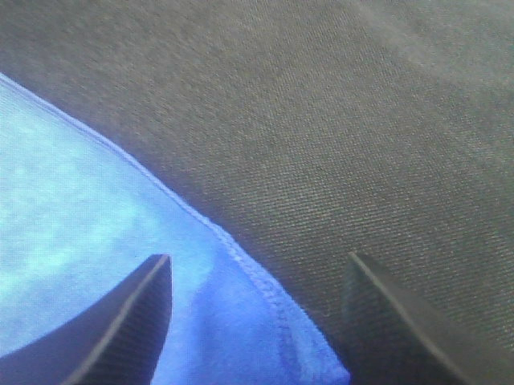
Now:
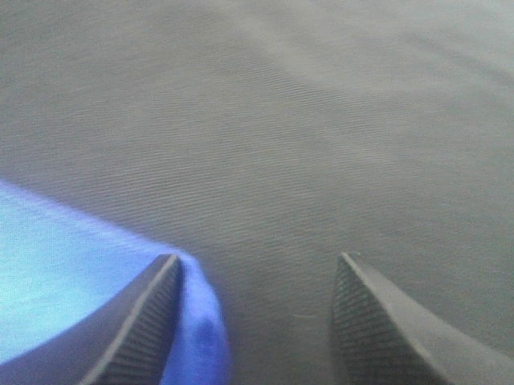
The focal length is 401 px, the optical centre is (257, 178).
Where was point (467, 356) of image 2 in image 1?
on the gripper
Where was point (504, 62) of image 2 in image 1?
out of view
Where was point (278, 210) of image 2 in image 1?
[404, 209]
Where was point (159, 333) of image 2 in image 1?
on the gripper
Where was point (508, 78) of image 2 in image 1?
out of view
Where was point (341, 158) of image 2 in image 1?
[466, 160]
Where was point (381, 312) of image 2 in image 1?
on the gripper
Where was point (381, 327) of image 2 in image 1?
on the gripper
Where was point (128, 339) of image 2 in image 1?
on the gripper
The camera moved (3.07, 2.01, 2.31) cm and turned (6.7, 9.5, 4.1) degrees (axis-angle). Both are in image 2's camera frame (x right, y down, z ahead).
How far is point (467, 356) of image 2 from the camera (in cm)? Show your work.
In image 1: it moves with the camera, so can't triangulate
Estimated depth: about 6.9 cm
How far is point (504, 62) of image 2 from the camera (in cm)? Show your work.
In image 1: out of view, so can't triangulate
Estimated depth: about 32.1 cm
